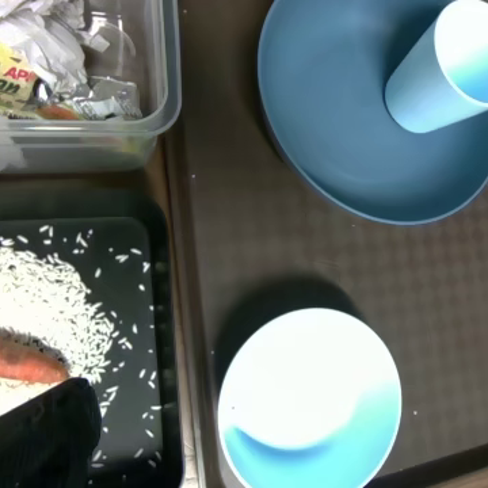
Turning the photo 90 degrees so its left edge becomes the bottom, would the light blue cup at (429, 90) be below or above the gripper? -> Above
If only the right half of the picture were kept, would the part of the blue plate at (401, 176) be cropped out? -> No
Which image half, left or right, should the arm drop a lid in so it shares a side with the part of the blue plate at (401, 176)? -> Right
